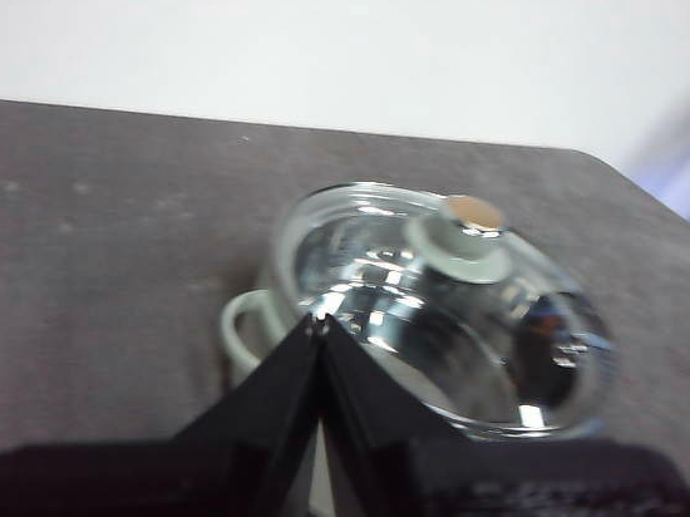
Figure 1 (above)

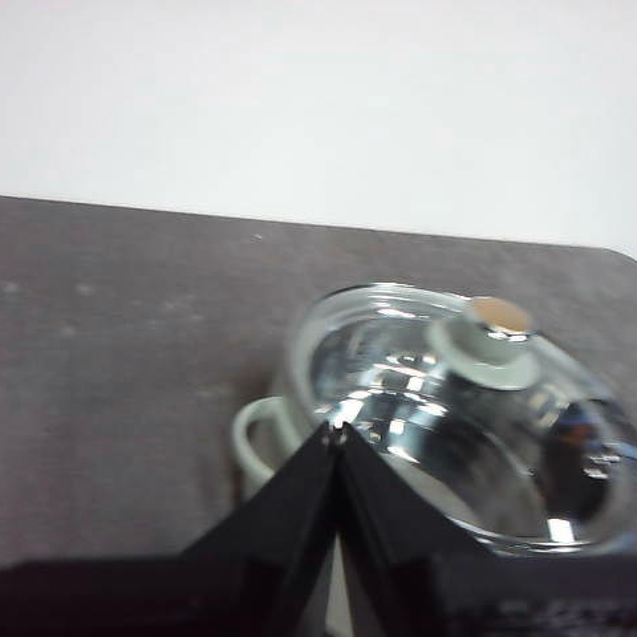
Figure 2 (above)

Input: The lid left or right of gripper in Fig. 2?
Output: Right.
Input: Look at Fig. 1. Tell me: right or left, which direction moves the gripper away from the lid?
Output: Left.
